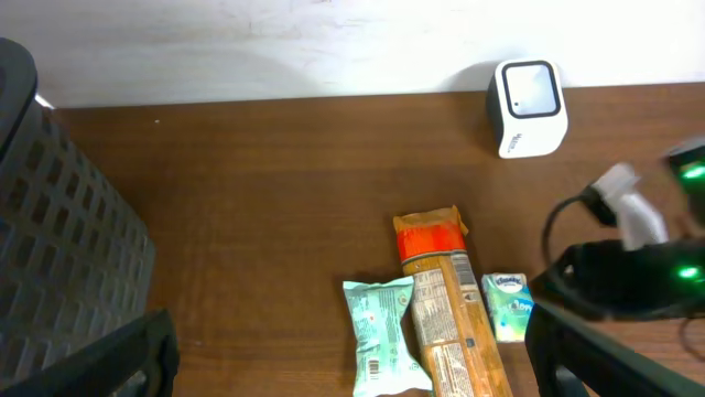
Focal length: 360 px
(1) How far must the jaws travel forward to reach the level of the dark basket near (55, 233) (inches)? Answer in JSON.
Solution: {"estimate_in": 7.3}
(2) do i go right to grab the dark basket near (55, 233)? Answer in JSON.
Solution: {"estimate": false}
